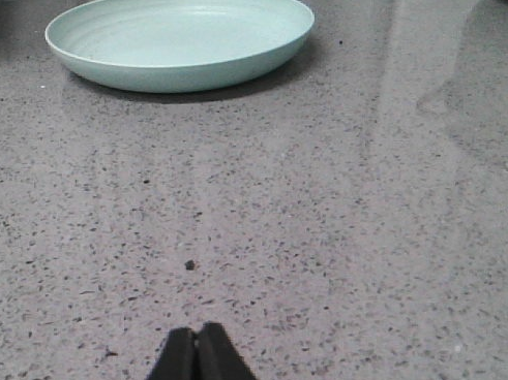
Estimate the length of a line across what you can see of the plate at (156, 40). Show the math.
True size ≈ 18.4 cm
Edges: (48, 41), (303, 41)
Size in pixels = 303 − 48 = 255 px
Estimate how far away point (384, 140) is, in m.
0.279
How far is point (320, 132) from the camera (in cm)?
29.0
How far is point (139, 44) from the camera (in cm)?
42.0
